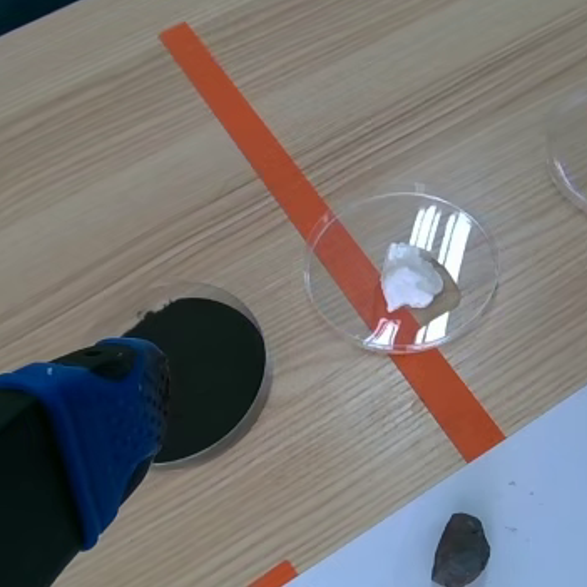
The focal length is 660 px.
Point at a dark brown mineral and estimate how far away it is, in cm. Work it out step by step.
Pixel: (462, 556)
Edges: (446, 586), (479, 520)
Span in pixels = √((479 - 446)² + (586 - 520)²) = 74 px
Physical span ≈ 2.7 cm
Distance = focal length · physical span / span in pixels = 660 · 2.7 / 74 = 24.1 cm
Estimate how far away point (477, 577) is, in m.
0.251
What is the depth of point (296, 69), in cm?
37.6
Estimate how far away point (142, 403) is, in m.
0.105
